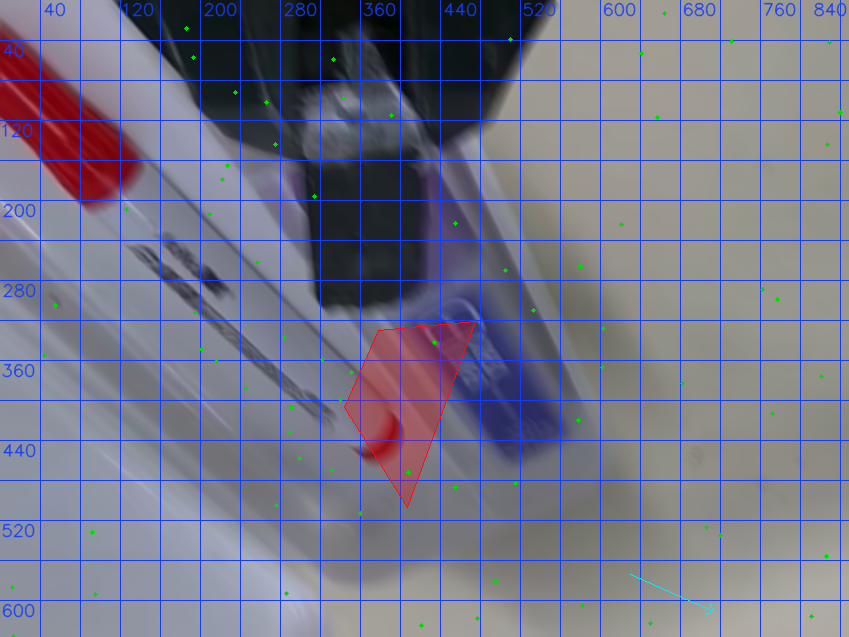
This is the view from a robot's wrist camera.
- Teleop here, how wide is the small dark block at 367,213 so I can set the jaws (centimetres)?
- 1.4 cm
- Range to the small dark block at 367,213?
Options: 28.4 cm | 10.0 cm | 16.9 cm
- 10.0 cm
